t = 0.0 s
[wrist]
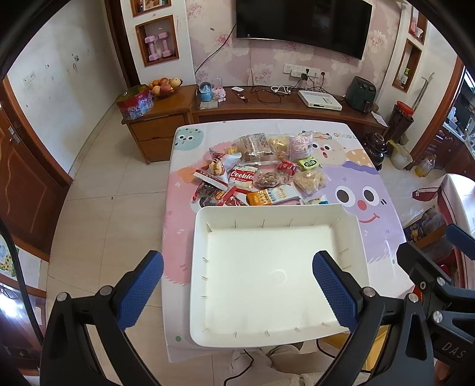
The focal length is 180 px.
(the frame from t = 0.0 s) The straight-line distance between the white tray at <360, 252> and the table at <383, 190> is 311 millimeters.
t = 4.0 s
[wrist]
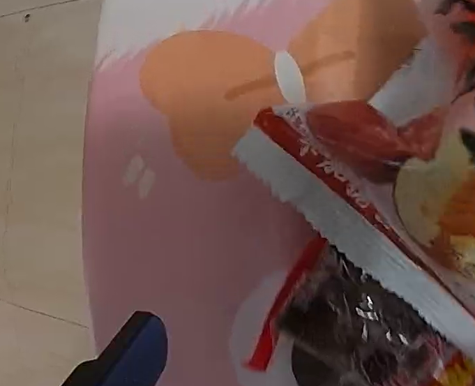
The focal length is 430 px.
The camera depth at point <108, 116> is 161 millimeters.
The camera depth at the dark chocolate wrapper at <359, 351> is 112 millimeters.
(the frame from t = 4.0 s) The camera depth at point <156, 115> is 154 millimeters.
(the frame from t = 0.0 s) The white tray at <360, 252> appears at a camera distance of 284 millimeters.
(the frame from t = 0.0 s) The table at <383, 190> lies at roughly 444 millimeters from the camera.
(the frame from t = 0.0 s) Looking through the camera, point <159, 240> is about 1062 millimeters away.
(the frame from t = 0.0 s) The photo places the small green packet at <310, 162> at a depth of 474 millimeters.
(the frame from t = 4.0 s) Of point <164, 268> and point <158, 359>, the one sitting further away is point <164, 268>.
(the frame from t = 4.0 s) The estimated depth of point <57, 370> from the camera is 977 millimeters.
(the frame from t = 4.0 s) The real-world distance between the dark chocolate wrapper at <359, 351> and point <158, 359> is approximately 56 millimeters.
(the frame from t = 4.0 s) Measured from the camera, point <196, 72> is 150 millimeters away.
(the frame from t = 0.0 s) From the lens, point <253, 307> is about 312 millimeters away.
